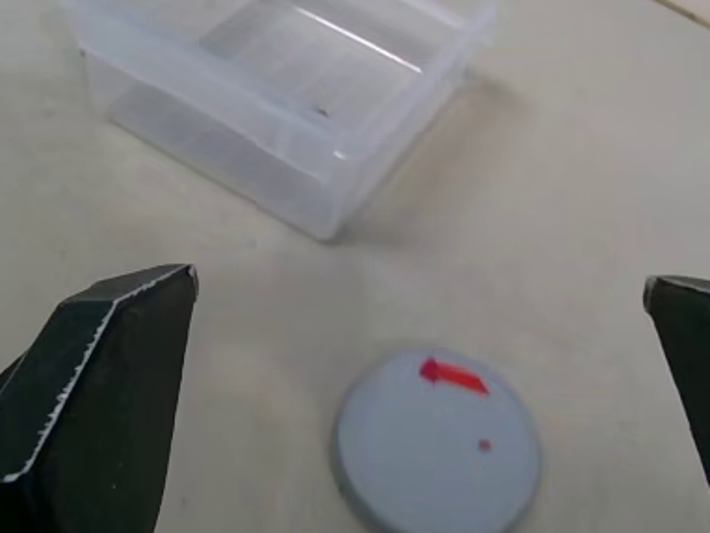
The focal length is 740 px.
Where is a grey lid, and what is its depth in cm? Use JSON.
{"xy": [435, 439], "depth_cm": 16.6}
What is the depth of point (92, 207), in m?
0.198
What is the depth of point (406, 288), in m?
0.198
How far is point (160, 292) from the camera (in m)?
0.088
